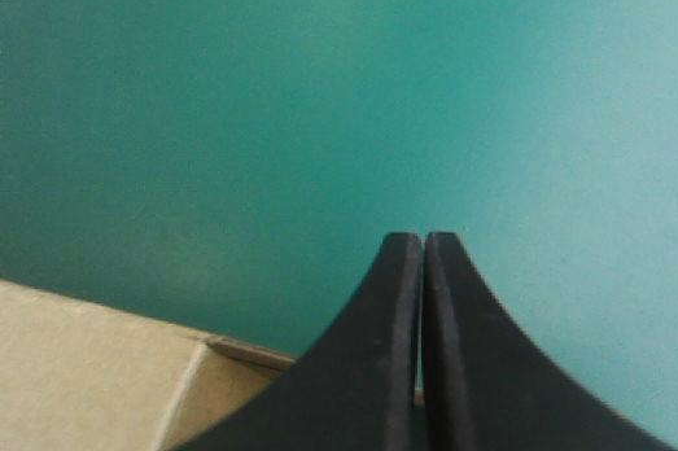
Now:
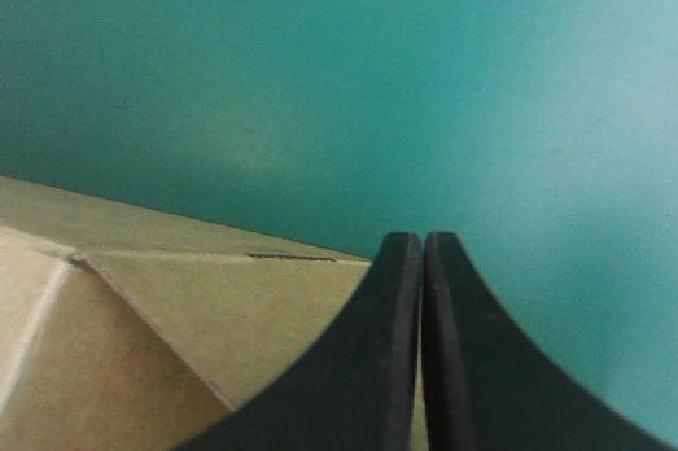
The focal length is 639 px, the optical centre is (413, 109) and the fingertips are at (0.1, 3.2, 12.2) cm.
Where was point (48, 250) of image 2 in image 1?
[189, 336]
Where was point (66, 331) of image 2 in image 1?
[199, 399]
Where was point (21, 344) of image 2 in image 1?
[169, 407]
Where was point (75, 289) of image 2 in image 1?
[208, 366]
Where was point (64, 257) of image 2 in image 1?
[202, 340]
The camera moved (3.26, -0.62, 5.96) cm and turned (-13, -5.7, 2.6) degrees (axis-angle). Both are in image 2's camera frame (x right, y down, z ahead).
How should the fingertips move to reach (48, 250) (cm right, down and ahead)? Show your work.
In image 1: (189, 336)
Lens distortion: small
Corrected for the turn = (189, 336) rotated by (13, 5.7, -2.6) degrees = (274, 186)
Parallax in x = 274 - 48 = 226 px
Pixels from centre = 274 - 413 = -139 px
Depth = (focal length * move right - pixels from centre * move ahead) / parallax = (639 * 3.26 - (-139) * 5.96) / 226 = (2083.14 - (-828.44)) / 226 = 2911.58 / 226 = 12.9 cm
Right of the camera = (x - centre x) * depth / focal length = (48 - 413) * 12.9 / 639 = -7.4 cm
Down from the camera = (y - centre y) * depth / focal length = (250 - 109) * 12.9 / 639 = 2.8 cm
From the fingertips = (right, down, depth) - fingertips = (-7.4, 2.8, 12.9) - (0.1, 3.2, 12.2) = (-7.5, -0.4, 0.7) cm
Would the fingertips close on that exact spot? no
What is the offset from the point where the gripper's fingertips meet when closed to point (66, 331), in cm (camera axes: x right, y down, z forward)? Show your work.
In image 1: (199, 399)
Lens distortion: small
Corrected for the turn = (199, 399) rotated by (13, 5.7, -2.6) degrees = (289, 240)
Parallax in x = 289 - 66 = 223 px
Pixels from centre = 289 - 413 = -124 px
Depth = (focal length * move right - pixels from centre * move ahead) / parallax = (639 * 3.26 - (-124) * 5.96) / 223 = (2083.14 - (-739.04)) / 223 = 2822.18 / 223 = 12.7 cm
Right of the camera ≈ -6.8 cm
Down from the camera ≈ 4.3 cm
From the fingertips = (right, down, depth) - fingertips = (-6.8, 4.3, 12.7) - (0.1, 3.2, 12.2) = (-6.9, 1.1, 0.5) cm
Would the fingertips close on that exact spot? no
